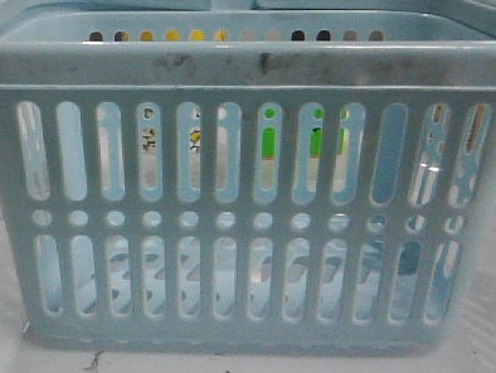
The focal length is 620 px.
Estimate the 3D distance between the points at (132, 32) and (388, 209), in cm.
25.0
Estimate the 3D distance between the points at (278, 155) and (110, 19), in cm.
22.8
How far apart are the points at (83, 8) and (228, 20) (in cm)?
11.0
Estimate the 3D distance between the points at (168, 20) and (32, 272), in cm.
22.5
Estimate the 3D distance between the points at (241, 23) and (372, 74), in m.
0.221
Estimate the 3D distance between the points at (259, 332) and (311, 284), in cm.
4.2
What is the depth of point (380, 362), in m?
0.354
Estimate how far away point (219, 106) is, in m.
0.288
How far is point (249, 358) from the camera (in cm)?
35.8
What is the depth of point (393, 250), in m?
0.321
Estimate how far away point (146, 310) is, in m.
0.346
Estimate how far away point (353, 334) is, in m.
0.347
